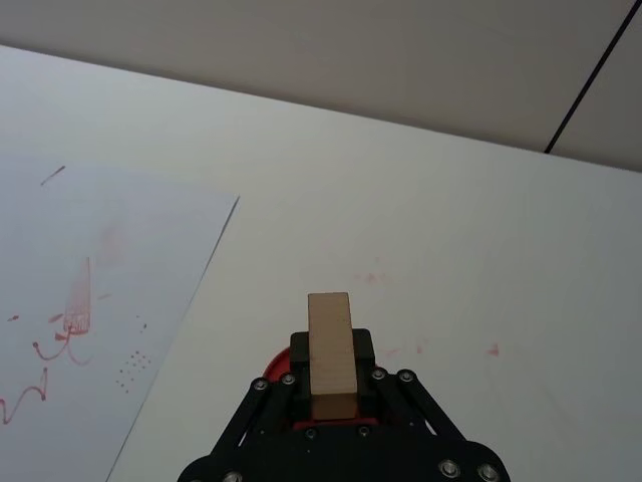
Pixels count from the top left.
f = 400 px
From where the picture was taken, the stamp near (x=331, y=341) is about 153 mm away.
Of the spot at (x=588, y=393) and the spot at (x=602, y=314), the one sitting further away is the spot at (x=602, y=314).
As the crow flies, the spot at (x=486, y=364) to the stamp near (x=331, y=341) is 119 mm.
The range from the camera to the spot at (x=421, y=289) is 251 mm.
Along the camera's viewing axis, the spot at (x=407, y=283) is 252 mm out.
